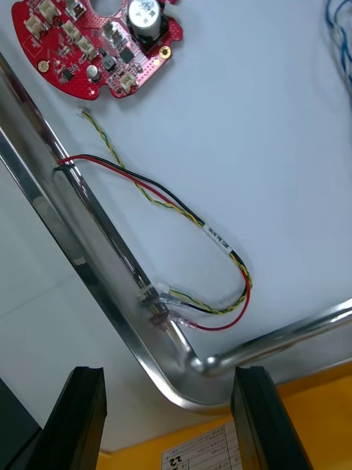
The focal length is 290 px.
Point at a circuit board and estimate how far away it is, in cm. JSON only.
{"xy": [72, 48], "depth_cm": 15.8}
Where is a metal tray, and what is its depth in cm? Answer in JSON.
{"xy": [27, 145], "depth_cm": 17.4}
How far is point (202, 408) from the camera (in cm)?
19.4
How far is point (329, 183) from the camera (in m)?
0.169
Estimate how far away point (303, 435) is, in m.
0.167
